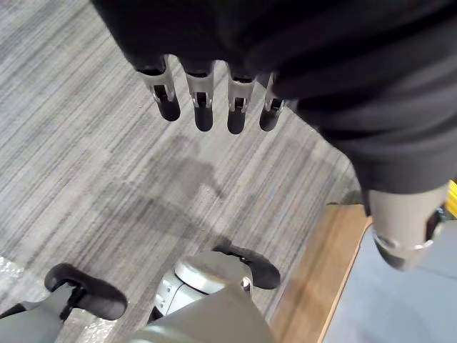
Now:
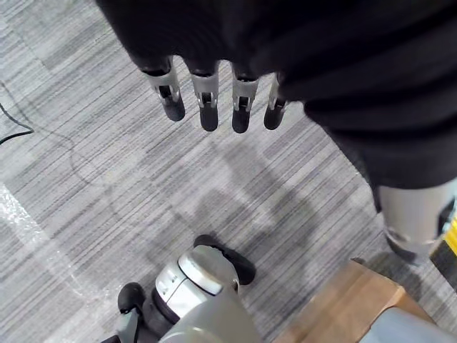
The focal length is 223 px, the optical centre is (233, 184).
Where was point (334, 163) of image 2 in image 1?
[292, 126]
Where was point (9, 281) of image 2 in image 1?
out of view
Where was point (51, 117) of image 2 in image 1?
out of view
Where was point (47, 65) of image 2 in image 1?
out of view
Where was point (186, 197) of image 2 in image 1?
[166, 187]
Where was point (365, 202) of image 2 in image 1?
[325, 153]
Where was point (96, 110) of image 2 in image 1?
[42, 118]
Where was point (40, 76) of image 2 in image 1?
out of view
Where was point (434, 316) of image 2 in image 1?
hidden
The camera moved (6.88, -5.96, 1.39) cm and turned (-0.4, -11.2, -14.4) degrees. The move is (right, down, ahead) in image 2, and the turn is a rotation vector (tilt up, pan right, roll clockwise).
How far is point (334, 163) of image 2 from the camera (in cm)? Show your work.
Match in image 1: (292, 126)
Lens distortion: small
With the camera's turn undone = (292, 126) rotated by (0.4, 11.2, 14.4) degrees = (356, 143)
Disparity in x = 356 - 334 = 22 px
Pixels from centre = 356 - 233 = 123 px
Depth = (focal length * move right - pixels from centre * move ahead) / disparity = (223 * 6.88 - 123 * 1.39) / 22 = (1534.24 - 170.97) / 22 = 1363.27 / 22 = 62.0 cm
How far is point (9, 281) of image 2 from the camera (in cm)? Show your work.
Match in image 1: out of view, so can't triangulate
Depth by eye ≈ 54.0 cm
